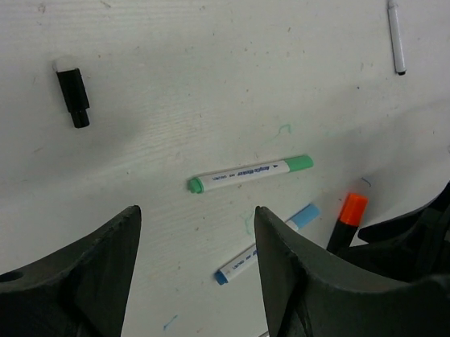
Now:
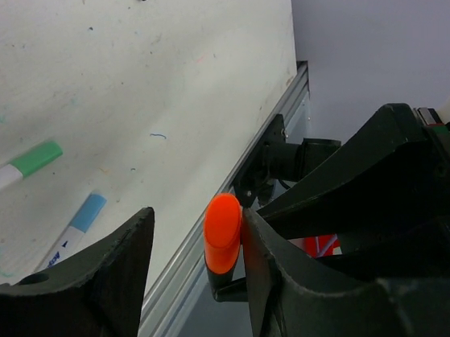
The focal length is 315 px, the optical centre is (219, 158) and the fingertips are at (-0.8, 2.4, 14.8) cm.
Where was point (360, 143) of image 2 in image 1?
out of view
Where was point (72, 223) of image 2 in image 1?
[293, 218]
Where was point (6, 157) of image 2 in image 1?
[282, 155]
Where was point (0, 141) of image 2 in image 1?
[284, 144]
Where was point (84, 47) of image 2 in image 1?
[349, 99]
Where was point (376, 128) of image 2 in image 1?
out of view
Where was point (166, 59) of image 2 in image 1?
[395, 123]
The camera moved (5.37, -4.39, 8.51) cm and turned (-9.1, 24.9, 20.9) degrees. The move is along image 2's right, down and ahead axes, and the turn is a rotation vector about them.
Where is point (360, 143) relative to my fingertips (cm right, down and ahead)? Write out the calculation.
Match in image 1: out of view, so can't triangulate
Depth: about 13.9 cm
Right of the camera = (x - centre x) * depth / focal length = (360 - 219) * 13.9 / 315 = 6.2 cm
Down from the camera = (y - centre y) * depth / focal length = (143 - 158) * 13.9 / 315 = -0.7 cm
From the fingertips = (right, down, depth) - fingertips = (6.2, -0.7, 13.9) - (-0.8, 2.4, 14.8) = (7.0, -3.1, -0.9) cm
Between the fingers? no
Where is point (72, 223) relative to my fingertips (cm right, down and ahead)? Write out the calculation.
Match in image 1: (293, 218)
Lens distortion: small
Corrected for the turn = (293, 218) rotated by (9.1, -24.9, -20.9) degrees = (164, 162)
Shift in x = 164 - 72 = 92 px
Pixels from centre = 164 - 219 = -55 px
Depth = (focal length * move right - pixels from centre * move ahead) / shift = (315 * 5.37 - (-55) * 8.51) / 92 = (1691.55 - (-468.05)) / 92 = 2159.6 / 92 = 23.5 cm
Right of the camera = (x - centre x) * depth / focal length = (72 - 219) * 23.5 / 315 = -11.0 cm
Down from the camera = (y - centre y) * depth / focal length = (223 - 158) * 23.5 / 315 = 4.8 cm
From the fingertips = (right, down, depth) - fingertips = (-11.0, 4.8, 23.5) - (-0.8, 2.4, 14.8) = (-10.2, 2.4, 8.7) cm
Between the fingers? no
